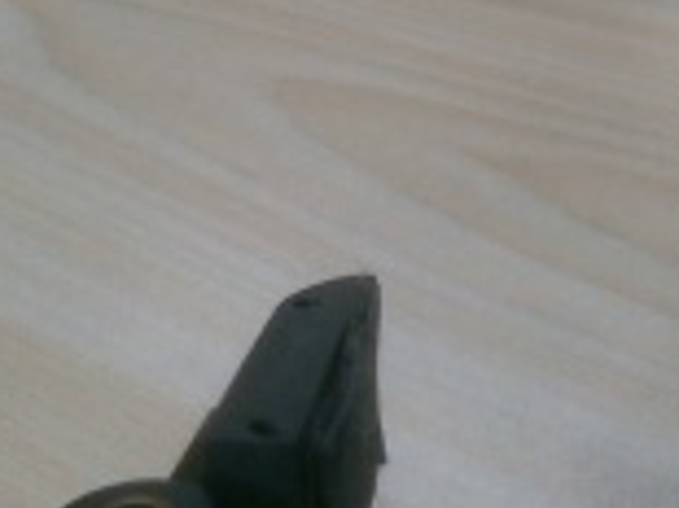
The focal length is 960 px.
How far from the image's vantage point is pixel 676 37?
17.0 centimetres

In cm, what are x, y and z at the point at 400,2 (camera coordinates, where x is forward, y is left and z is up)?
(19.6, -1.3, 5.1)

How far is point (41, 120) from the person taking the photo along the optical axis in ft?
0.685

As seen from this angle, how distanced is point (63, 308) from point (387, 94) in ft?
0.232

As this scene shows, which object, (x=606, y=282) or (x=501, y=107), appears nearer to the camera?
(x=606, y=282)

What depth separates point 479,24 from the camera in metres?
0.186

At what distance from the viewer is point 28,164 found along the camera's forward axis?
20.3 cm

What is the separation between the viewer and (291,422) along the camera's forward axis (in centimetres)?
7.3

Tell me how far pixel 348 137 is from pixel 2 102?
0.267 feet

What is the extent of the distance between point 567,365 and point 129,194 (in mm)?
92

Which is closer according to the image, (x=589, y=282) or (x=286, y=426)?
(x=286, y=426)

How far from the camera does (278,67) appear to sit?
196 mm

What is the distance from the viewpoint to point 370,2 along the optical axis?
0.199 meters

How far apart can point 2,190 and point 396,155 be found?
81 mm

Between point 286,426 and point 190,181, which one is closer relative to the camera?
point 286,426

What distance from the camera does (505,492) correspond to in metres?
0.134

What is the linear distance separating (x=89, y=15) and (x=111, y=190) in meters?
0.053

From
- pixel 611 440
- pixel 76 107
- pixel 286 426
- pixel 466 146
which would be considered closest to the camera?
pixel 286 426

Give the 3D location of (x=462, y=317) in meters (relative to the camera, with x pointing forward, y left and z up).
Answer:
(0.152, -0.020, -0.010)

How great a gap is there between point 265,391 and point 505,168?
3.83 inches

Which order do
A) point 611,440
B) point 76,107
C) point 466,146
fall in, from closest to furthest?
point 611,440, point 466,146, point 76,107

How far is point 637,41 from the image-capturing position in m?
0.172

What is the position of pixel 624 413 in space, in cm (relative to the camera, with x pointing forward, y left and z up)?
(13.5, -4.2, -2.3)
